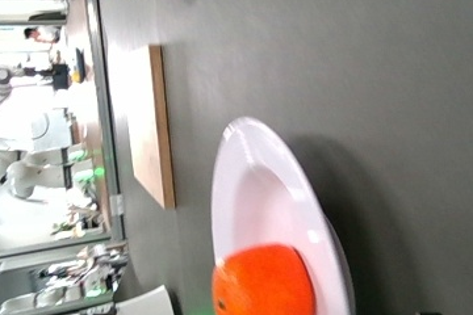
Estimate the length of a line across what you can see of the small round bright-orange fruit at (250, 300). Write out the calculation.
Real size ~ 6.4 cm
Edge pixels: (216, 312), (311, 280)
Size in pixels = sqrt((311 - 216)**2 + (312 - 280)**2) = 100 px
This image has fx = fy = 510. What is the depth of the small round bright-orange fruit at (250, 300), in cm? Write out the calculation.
Distance from the camera = focal length * real size / size in pixels = 510 * 6.4 / 100 = 32.6 cm
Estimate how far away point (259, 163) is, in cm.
32.2
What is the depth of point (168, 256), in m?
0.82
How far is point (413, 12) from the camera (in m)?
0.22
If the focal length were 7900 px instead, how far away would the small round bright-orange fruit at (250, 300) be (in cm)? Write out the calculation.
Distance from the camera = focal length * real size / size in pixels = 7900 * 6.4 / 100 = 505.6 cm
